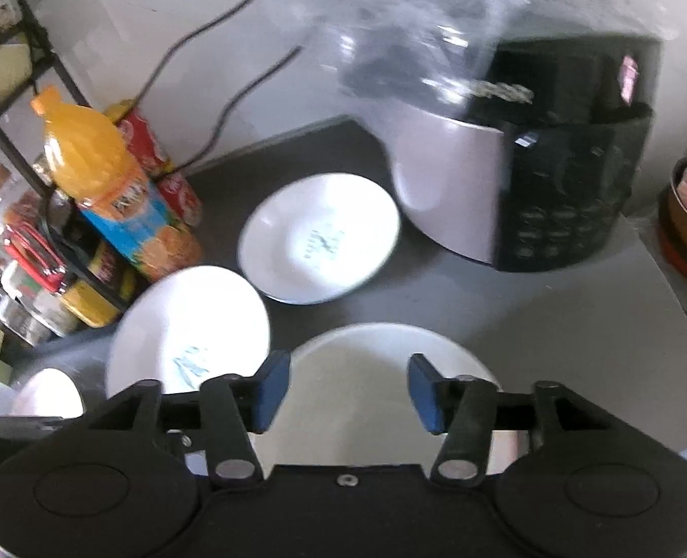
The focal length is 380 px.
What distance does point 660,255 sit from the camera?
554 mm

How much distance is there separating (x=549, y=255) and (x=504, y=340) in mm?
86

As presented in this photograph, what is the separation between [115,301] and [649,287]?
58.8cm

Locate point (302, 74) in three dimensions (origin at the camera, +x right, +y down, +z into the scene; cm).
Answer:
(-5.3, -26.1, 43.1)

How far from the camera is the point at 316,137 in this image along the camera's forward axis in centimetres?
49.7

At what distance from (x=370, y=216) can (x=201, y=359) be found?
242 millimetres

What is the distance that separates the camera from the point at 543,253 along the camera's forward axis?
288 mm

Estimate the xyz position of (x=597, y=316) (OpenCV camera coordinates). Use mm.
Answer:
(244, 38, 304)

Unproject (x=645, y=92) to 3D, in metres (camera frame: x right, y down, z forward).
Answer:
(0.212, -0.130, 0.177)

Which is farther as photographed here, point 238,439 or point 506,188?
point 506,188

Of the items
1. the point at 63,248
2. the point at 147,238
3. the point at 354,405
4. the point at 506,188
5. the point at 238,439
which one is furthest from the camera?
the point at 147,238

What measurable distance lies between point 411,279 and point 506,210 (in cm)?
13.8

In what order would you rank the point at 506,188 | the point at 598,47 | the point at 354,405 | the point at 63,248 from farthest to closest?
the point at 63,248 → the point at 354,405 → the point at 506,188 → the point at 598,47

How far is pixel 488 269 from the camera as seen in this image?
0.363m

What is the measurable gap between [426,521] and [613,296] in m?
0.369

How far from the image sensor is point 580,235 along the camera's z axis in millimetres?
269

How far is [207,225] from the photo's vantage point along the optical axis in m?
0.503

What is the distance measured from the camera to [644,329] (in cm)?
28.1

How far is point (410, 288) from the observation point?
373 millimetres

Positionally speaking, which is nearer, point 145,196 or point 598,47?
point 598,47

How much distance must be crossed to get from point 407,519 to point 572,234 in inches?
11.51

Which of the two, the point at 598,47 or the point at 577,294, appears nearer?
the point at 598,47

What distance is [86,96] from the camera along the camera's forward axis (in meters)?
0.370
